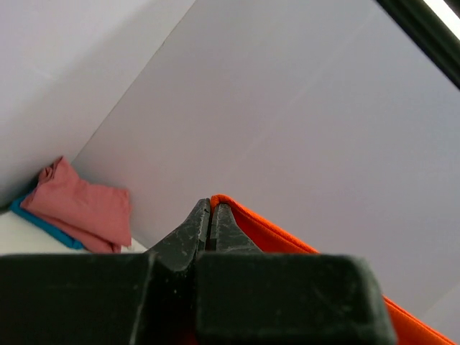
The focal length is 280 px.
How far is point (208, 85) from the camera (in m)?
0.806
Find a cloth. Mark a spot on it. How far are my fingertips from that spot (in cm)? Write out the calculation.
Where the fingertips would meet: pixel (214, 207), depth ~ 14.9 cm
Cloth: pixel (91, 212), depth ~ 71.1 cm
Forward = object depth - fingertip depth = 71.1 - 14.9 = 56.2 cm
Right of the fingertips ~ -33.1 cm
Down from the fingertips ~ 7.7 cm
Distance = sqrt(forward**2 + right**2 + down**2) = sqrt(56.2**2 + (-33.1)**2 + 7.7**2) = 65.7 cm
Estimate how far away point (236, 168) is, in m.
0.867
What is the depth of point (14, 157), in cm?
56.6
